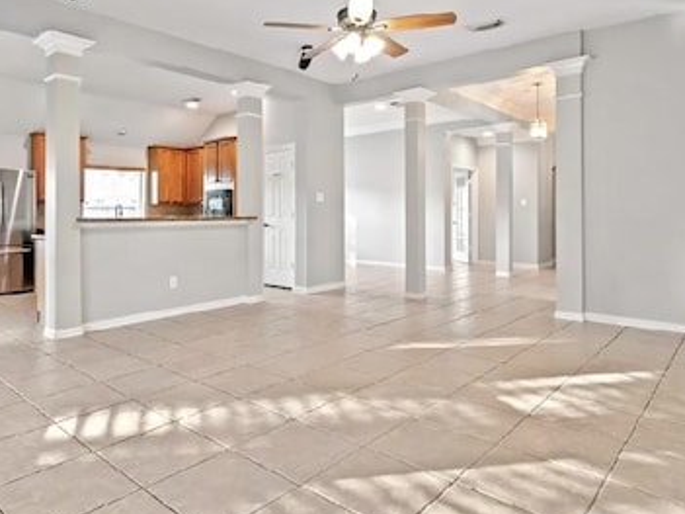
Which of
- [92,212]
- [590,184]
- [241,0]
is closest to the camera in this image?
[241,0]

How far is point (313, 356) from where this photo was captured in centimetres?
395

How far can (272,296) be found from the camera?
21.9ft

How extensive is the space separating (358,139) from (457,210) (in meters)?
2.59

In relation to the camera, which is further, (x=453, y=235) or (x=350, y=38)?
(x=453, y=235)

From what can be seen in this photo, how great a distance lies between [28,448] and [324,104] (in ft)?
18.4

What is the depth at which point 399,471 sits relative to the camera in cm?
227

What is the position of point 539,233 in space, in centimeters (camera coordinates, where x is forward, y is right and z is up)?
(1022, 371, 50)

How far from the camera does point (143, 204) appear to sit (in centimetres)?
897

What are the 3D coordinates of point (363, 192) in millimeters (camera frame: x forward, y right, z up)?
(10537, 390, 1358)

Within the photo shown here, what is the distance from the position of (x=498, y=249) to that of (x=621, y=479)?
7.40 meters

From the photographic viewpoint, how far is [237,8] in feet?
13.7

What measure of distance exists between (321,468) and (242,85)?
4.66 m

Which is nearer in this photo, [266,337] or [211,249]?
[266,337]

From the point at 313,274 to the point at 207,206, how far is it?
2785 millimetres

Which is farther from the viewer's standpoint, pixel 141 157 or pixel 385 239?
pixel 385 239

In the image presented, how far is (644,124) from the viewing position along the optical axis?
4.94m

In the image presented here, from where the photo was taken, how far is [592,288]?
532 cm

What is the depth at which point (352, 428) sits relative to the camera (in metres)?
2.68

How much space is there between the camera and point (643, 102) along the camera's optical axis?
493cm

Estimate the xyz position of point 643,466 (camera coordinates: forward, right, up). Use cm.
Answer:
(242, 127, -88)

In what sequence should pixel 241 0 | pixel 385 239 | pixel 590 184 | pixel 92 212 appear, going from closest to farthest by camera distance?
pixel 241 0 → pixel 590 184 → pixel 92 212 → pixel 385 239

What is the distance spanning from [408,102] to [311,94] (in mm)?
1280
